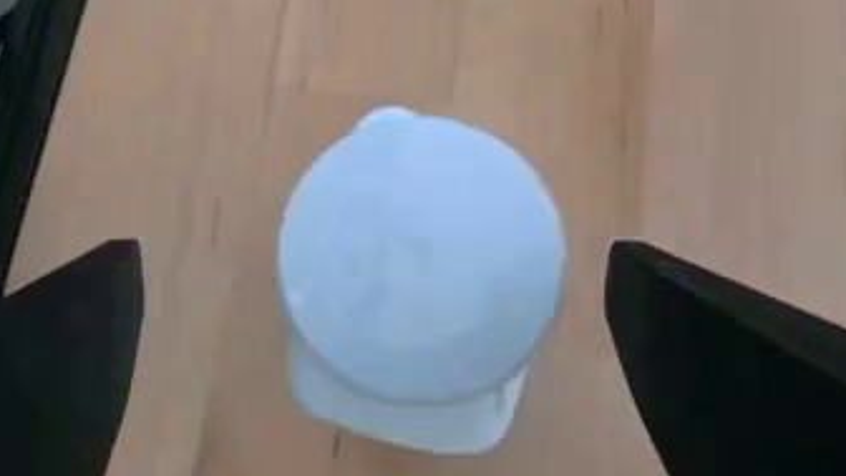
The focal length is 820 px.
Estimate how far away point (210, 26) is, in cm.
22.2
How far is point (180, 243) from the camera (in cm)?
20.2
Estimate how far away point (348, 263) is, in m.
0.111
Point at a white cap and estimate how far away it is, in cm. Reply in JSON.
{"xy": [421, 230], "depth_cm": 11.1}
